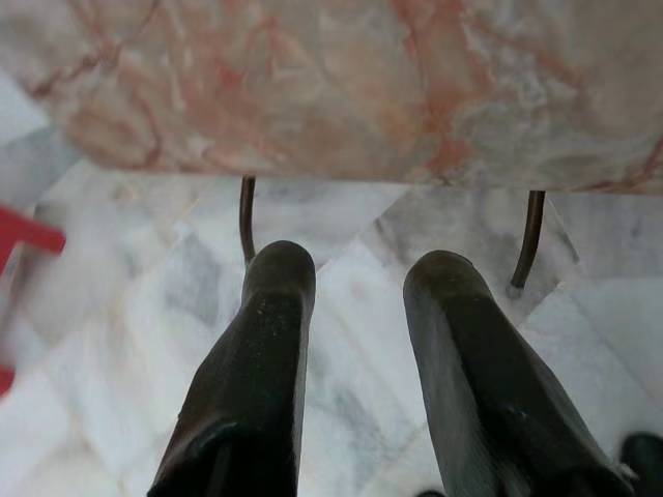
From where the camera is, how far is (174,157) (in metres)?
0.548

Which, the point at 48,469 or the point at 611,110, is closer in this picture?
the point at 611,110

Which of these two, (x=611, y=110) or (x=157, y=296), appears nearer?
(x=611, y=110)

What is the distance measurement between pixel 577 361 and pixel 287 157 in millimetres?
544

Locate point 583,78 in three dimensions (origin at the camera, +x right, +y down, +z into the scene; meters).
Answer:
(0.225, -0.154, 0.372)

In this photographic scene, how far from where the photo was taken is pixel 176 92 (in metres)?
0.446

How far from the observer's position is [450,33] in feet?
1.150

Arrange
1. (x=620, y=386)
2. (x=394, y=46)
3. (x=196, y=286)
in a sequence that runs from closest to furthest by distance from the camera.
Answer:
1. (x=394, y=46)
2. (x=620, y=386)
3. (x=196, y=286)

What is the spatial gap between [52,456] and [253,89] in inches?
27.30

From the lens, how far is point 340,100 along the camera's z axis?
16.89 inches

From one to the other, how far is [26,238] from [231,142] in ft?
1.790

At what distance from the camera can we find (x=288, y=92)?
16.81 inches

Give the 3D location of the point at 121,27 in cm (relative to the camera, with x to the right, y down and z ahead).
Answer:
(-19.6, -20.6, 38.4)

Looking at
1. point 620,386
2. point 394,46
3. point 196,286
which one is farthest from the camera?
point 196,286

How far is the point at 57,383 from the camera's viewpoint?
74.7cm

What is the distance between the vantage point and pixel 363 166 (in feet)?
1.700

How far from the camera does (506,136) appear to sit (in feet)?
1.459

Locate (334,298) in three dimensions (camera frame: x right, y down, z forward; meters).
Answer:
(0.001, 0.087, 0.744)

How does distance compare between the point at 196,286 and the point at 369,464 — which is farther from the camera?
the point at 196,286

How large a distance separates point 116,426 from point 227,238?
0.374 metres

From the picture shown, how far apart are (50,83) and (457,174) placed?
0.474 meters

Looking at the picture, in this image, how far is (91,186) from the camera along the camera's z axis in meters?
0.895

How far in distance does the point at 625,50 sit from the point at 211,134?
41.8 centimetres
